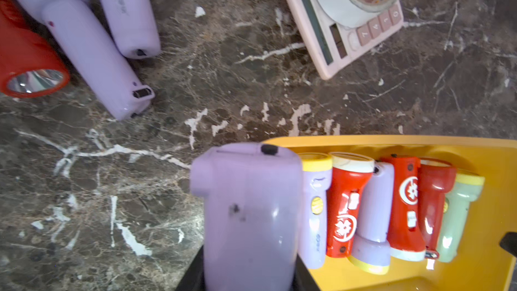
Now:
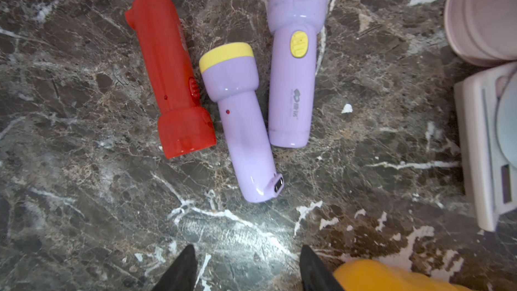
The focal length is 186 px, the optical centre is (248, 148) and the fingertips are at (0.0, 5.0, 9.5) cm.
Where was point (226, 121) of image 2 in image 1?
[55, 35]
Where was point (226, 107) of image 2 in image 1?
[48, 19]
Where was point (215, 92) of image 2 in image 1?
[29, 6]
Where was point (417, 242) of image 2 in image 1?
[300, 121]
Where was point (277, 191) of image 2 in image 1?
[141, 99]
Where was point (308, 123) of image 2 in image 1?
[150, 22]
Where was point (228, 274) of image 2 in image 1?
[142, 208]
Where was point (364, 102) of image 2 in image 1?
[213, 1]
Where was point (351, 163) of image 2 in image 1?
[220, 65]
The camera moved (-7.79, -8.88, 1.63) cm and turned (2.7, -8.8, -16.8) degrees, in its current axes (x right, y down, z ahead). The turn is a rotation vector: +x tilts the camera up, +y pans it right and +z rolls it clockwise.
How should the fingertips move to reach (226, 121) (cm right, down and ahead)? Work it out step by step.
In image 1: (55, 35)
Lens distortion: small
With the camera's turn undone = (55, 35) rotated by (-2.7, 8.8, 16.8) degrees = (143, 19)
Disparity in y = 19 - 121 = -102 px
Pixels from centre = 19 - 148 = -129 px
Depth = (focal length * move down - pixels from centre * move ahead) / disparity = (186 * (-8.88) - (-129) * 1.63) / (-102) = (-1651.68 - (-210.27)) / (-102) = -1441.41 / (-102) = 14.1 cm
Right of the camera ~ -1.7 cm
Down from the camera ~ -1.9 cm
From the fingertips = (right, down, depth) - fingertips = (-1.7, -1.9, 14.1) - (0.0, 5.0, 9.5) = (-1.7, -6.9, 4.6) cm
Between the fingers? no
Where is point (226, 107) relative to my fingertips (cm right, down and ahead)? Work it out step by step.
In image 1: (48, 19)
Lens distortion: small
With the camera's turn undone = (48, 19) rotated by (-2.7, 8.8, 16.8) degrees = (142, 5)
Disparity in y = 5 - 107 = -102 px
Pixels from centre = 5 - 148 = -143 px
Depth = (focal length * move down - pixels from centre * move ahead) / disparity = (186 * (-8.88) - (-143) * 1.63) / (-102) = (-1651.68 - (-233.09)) / (-102) = -1418.59 / (-102) = 13.9 cm
Right of the camera ~ -1.6 cm
Down from the camera ~ -2.9 cm
From the fingertips = (right, down, depth) - fingertips = (-1.6, -2.9, 13.9) - (0.0, 5.0, 9.5) = (-1.6, -7.9, 4.4) cm
Between the fingers? no
